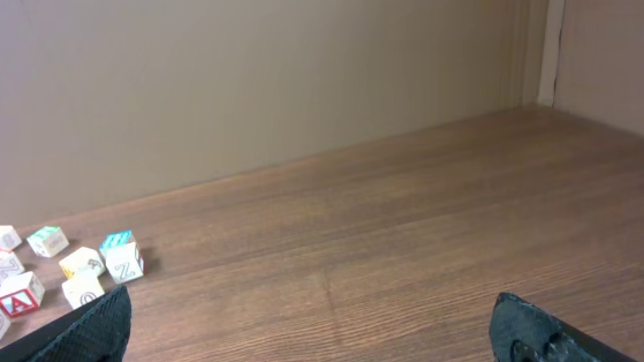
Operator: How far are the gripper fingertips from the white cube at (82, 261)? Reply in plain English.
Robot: Roughly 16.5 inches.
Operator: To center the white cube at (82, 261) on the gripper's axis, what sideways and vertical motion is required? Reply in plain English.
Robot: Go 10.2 inches left and 7.6 inches down.
